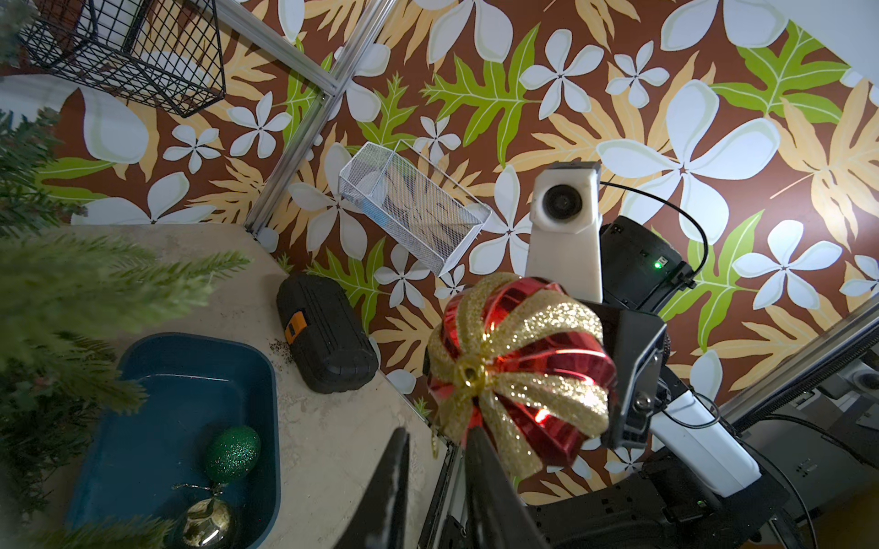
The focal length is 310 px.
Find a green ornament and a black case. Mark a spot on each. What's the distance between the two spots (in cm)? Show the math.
Green ornament: at (233, 450), depth: about 35.8 cm
Black case: at (334, 355), depth: about 55.3 cm
Offset in the image plane: about 7.5 cm
Depth offset = 55.3 - 35.8 = 19.5 cm
Total distance = sqrt(offset in the image plane^2 + depth offset^2) = sqrt(7.5^2 + 19.5^2) = 20.9 cm
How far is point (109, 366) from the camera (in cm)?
15.0
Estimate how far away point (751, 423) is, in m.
0.55
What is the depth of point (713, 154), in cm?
53.8
